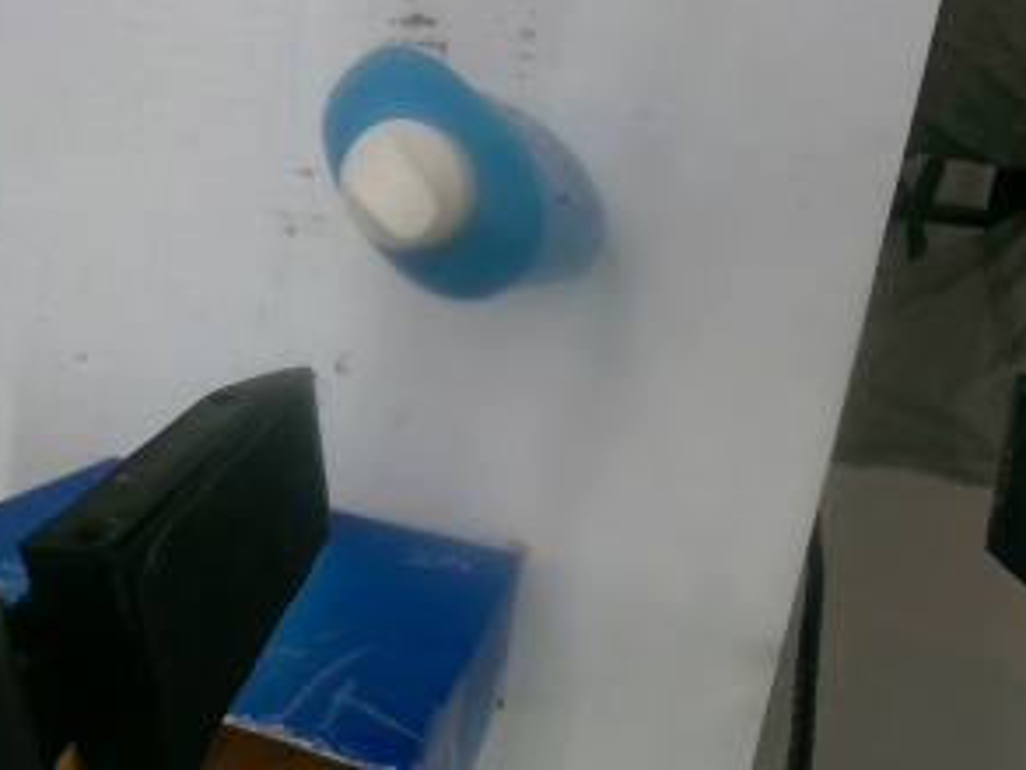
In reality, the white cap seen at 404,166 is 3.3 cm wide.
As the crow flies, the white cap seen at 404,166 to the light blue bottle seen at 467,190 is 1.7 cm.
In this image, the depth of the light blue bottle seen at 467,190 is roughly 19.5 cm.
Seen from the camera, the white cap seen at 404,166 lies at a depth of 18.6 cm.
